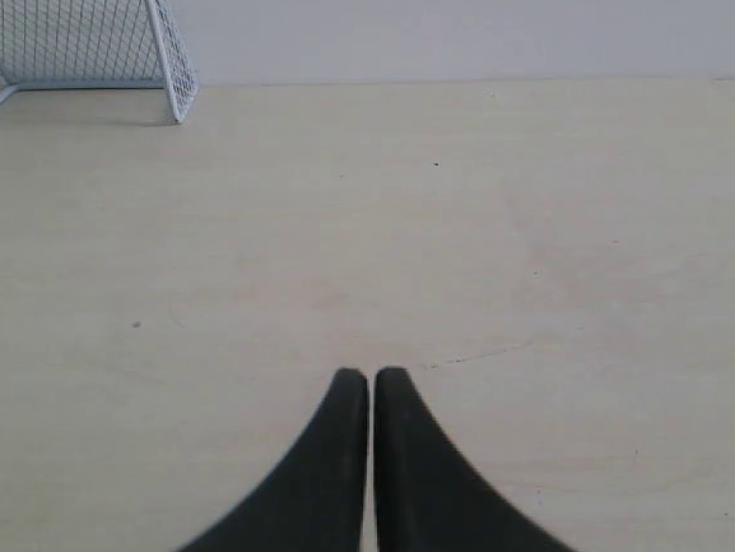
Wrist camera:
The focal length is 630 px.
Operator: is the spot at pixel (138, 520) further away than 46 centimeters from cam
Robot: no
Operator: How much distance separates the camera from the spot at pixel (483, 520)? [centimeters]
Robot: 7 centimeters
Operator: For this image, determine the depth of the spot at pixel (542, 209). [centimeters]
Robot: 46 centimeters
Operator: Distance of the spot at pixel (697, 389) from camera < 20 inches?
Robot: yes
